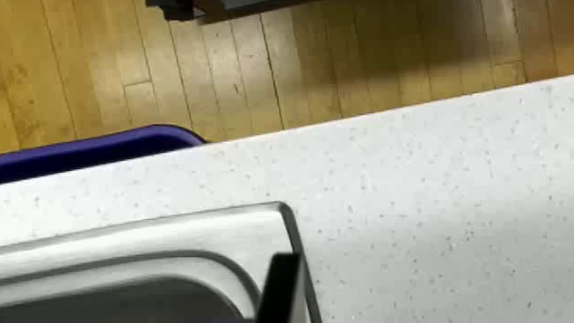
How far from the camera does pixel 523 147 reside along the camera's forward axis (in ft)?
1.273

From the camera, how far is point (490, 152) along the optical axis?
0.392 metres

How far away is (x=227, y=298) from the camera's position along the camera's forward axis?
0.432 meters

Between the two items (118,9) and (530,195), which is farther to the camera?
(118,9)

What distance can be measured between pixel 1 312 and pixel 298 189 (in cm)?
33.5

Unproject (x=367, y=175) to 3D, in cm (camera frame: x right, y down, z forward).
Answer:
(5.0, 0.9, 40.7)

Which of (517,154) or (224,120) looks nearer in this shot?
(517,154)

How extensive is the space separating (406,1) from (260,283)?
933mm

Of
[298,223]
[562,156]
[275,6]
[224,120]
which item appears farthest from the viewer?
[224,120]

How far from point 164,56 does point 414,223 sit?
1.020m

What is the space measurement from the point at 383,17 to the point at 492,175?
907 mm

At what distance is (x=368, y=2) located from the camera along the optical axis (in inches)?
49.48

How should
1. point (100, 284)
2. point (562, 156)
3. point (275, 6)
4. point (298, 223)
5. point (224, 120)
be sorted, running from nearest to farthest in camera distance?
point (562, 156), point (298, 223), point (100, 284), point (275, 6), point (224, 120)

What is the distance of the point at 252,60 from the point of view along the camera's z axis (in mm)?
1313

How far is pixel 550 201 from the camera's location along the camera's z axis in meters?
0.388

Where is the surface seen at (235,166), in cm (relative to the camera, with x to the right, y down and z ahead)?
(-3.1, 0.3, 42.1)

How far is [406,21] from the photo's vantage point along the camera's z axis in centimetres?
124.6

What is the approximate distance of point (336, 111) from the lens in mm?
1293

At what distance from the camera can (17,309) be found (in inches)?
23.51

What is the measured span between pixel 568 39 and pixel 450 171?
92.6 centimetres

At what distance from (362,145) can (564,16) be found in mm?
944

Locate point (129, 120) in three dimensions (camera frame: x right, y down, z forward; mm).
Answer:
(-310, -80, 1372)

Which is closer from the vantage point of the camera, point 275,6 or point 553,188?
point 553,188
